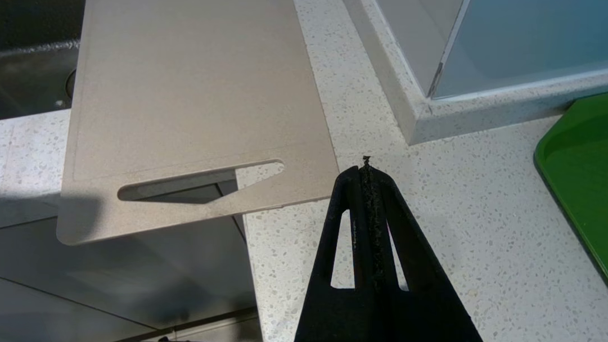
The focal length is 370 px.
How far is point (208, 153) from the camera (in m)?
0.361
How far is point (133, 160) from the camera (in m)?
0.355
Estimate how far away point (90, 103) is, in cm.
38.6
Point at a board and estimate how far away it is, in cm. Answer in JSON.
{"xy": [192, 95], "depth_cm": 39.4}
